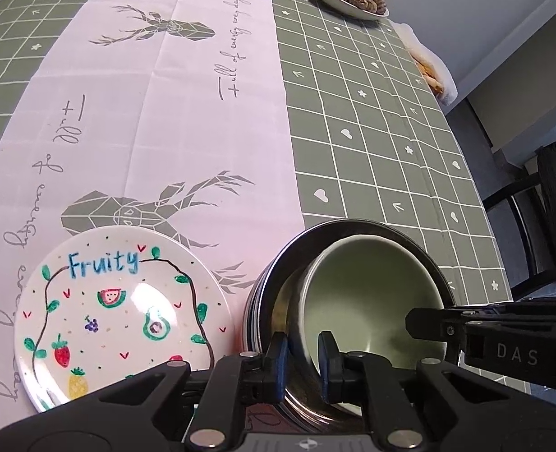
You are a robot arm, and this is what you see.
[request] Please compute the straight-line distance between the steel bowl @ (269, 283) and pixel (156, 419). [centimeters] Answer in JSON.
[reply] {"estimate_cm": 10}
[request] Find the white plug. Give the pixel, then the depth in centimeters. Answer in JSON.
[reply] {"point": null, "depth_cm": null}
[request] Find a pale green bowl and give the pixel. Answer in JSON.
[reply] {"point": [373, 302]}
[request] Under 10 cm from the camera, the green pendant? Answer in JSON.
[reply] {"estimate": null}
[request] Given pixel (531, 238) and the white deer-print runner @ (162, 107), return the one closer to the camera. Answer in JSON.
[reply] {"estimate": "white deer-print runner @ (162, 107)"}
